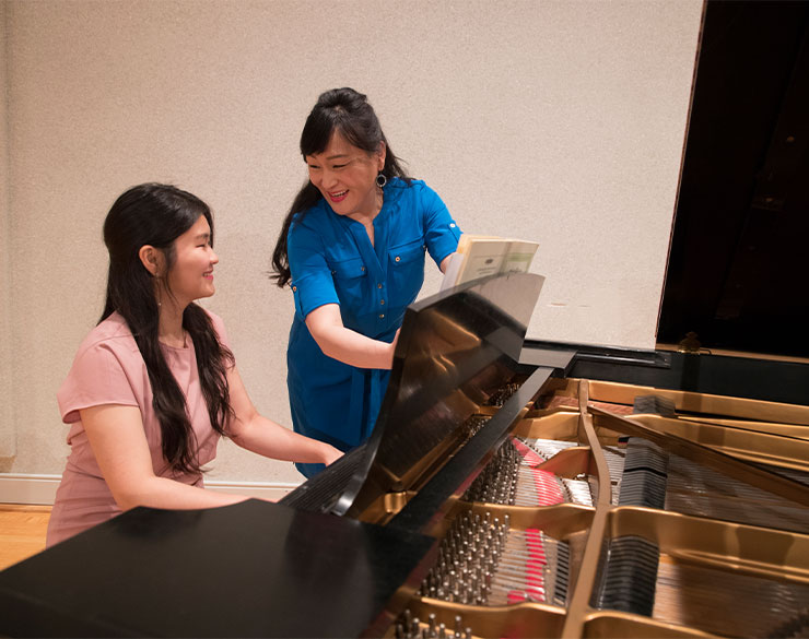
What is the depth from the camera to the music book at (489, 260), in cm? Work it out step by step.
Edge pixels: (446, 265), (538, 244)
Real size parallel to the image plane ≈ 18.9 cm
Size in the image = √((538 - 446)² + (265 - 244)²) = 94 px
Focal length ≈ 640 px
Depth = focal length × real size / size in the image = 640 × 18.9 / 94 = 128.7 cm
